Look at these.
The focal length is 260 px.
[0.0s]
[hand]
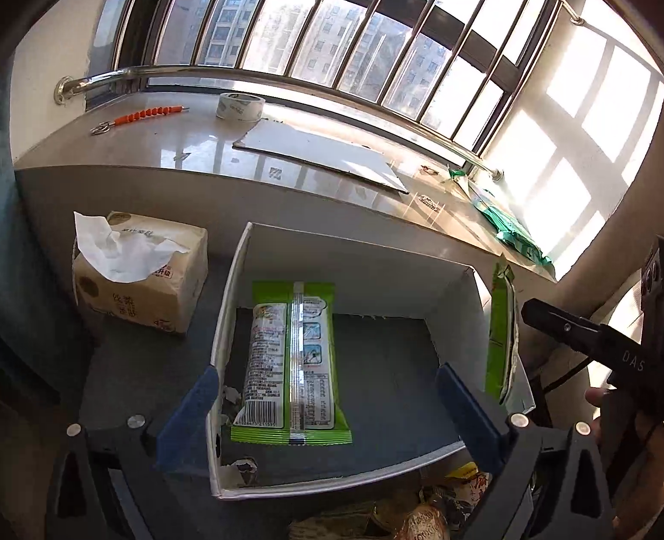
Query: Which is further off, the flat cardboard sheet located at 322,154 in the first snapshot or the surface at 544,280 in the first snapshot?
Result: The surface at 544,280 in the first snapshot is more distant.
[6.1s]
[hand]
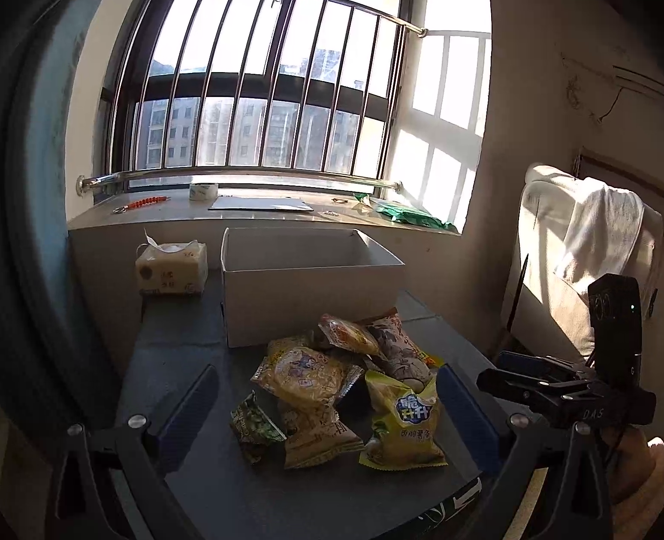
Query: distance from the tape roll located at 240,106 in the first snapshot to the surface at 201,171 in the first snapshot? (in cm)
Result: About 26.0 cm, straight-line.
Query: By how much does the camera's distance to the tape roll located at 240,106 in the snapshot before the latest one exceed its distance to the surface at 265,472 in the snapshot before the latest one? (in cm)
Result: Just about 24.5 cm.
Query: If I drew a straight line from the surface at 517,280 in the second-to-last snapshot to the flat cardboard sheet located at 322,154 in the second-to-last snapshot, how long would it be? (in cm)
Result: About 47.2 cm.
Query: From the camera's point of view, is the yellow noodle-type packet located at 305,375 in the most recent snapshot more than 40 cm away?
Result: No
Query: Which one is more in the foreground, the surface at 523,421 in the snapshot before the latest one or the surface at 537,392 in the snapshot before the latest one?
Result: The surface at 523,421 in the snapshot before the latest one is closer to the camera.
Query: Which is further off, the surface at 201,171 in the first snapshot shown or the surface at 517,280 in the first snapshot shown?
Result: The surface at 517,280 in the first snapshot shown is more distant.
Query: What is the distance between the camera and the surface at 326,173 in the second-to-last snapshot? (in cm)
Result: 36.1 cm from the camera.
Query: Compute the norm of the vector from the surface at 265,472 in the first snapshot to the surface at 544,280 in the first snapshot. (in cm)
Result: Estimated: 68.1 cm.
